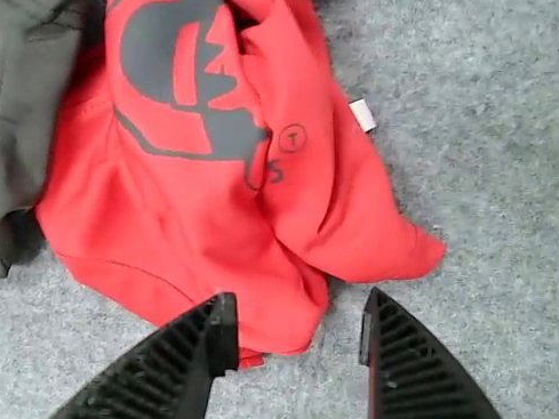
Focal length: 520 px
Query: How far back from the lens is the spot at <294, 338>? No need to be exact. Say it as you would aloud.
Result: Two hundred twenty-one millimetres.
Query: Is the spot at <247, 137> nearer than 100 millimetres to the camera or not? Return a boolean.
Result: False
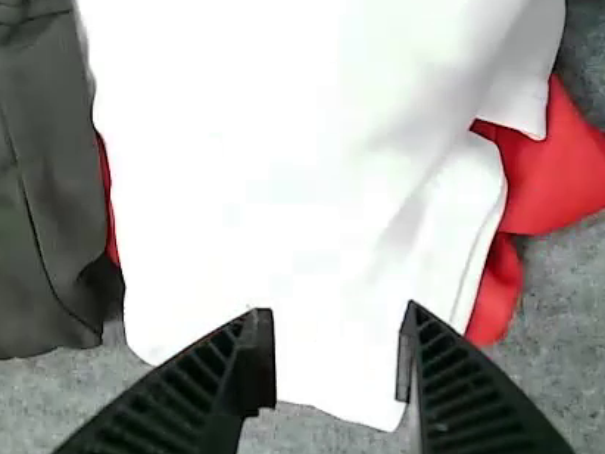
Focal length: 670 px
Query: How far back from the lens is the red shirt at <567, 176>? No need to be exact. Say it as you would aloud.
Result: Two hundred five millimetres.
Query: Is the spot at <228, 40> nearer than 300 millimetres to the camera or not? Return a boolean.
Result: True
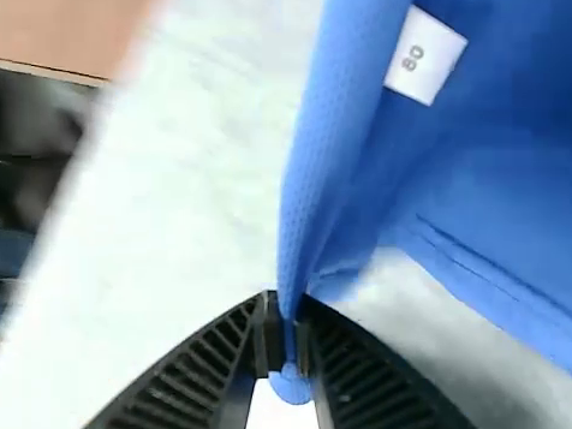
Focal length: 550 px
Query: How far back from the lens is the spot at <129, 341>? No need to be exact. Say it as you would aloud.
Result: Three hundred fifteen millimetres.
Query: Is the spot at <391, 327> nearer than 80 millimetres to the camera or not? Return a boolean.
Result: False
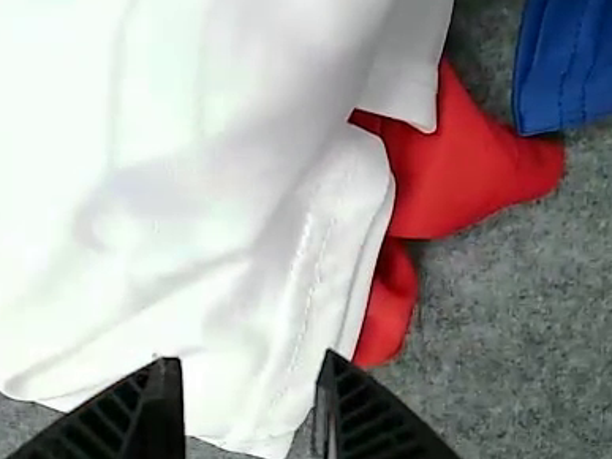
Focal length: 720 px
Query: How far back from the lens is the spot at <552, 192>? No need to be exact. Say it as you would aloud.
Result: Two hundred thirty-six millimetres.
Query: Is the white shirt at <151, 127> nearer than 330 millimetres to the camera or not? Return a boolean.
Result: True
